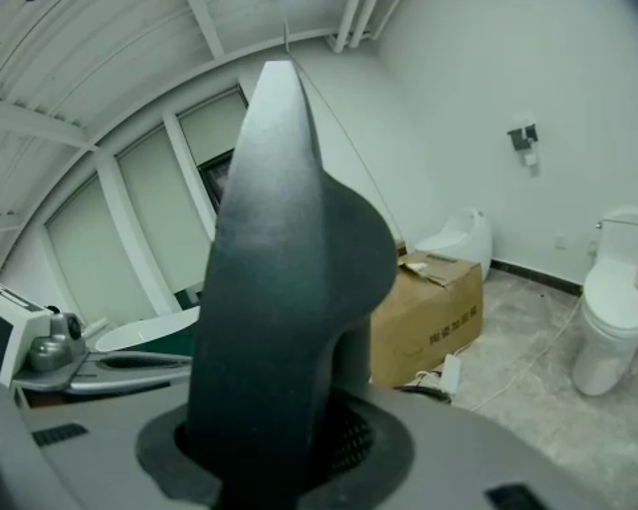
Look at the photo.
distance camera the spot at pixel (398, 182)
192 cm.
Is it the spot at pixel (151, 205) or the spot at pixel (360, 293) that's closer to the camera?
The spot at pixel (360, 293).
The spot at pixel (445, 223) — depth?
199 cm.
